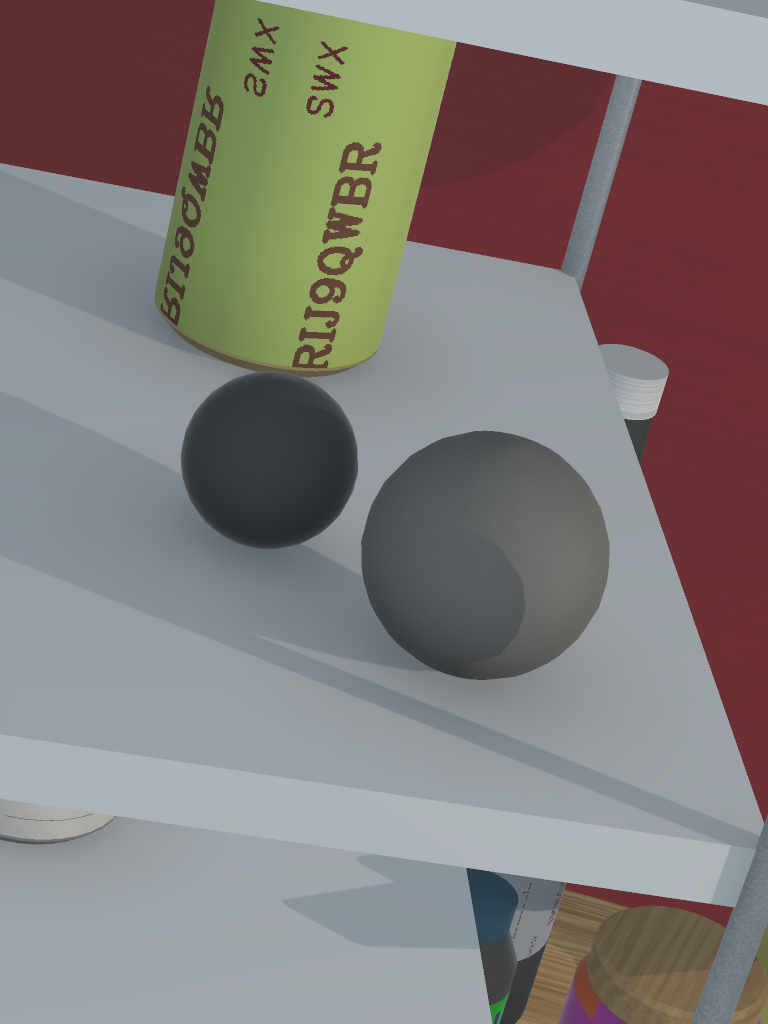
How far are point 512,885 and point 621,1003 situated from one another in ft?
0.538

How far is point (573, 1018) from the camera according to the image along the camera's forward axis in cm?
90.0

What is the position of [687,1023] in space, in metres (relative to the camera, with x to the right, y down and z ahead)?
(0.103, 0.174, 0.872)

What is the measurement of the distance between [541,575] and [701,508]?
0.700 meters

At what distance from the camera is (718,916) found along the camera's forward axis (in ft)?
4.426

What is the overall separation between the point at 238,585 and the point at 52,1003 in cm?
18.9

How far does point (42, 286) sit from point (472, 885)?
37.1 centimetres

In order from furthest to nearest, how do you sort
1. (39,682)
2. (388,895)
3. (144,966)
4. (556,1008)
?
(556,1008)
(388,895)
(144,966)
(39,682)

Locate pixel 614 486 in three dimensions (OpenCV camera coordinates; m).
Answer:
(0.063, -0.007, 0.701)

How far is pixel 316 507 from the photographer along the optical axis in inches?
23.80

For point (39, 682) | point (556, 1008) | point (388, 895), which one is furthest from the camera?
point (556, 1008)

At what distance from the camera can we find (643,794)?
1.856 ft

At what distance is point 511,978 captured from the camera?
1.009 meters

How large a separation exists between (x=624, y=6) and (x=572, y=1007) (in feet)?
1.683

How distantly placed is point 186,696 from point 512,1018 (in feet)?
1.861

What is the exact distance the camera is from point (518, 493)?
0.562m

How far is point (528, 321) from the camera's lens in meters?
0.790

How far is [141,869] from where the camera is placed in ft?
2.626

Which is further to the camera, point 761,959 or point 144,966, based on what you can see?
point 761,959

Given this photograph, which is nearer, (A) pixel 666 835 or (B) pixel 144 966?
(A) pixel 666 835

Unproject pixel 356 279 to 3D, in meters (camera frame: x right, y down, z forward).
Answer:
(-0.008, -0.064, 0.702)

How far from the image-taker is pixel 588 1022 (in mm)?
891
